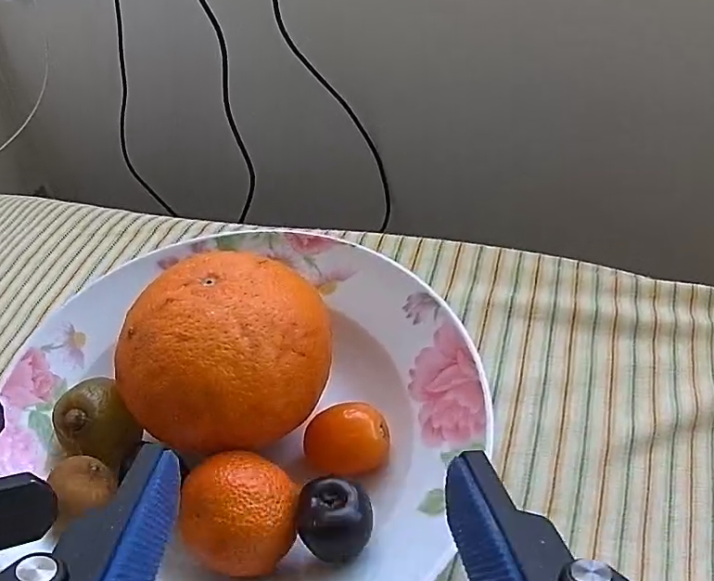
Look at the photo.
is the brown longan at (82,483) further away than 10 centimeters from cam
(yes/no) Yes
depth from camera for pixel (207,552)
Use cm. 14.2
Which is nearest the camera out of the green kiwi at (93,418) and pixel (23,485)? pixel (23,485)
How far is the brown longan at (82,483) away from the floral plate at (444,432)? Use cm. 11.3
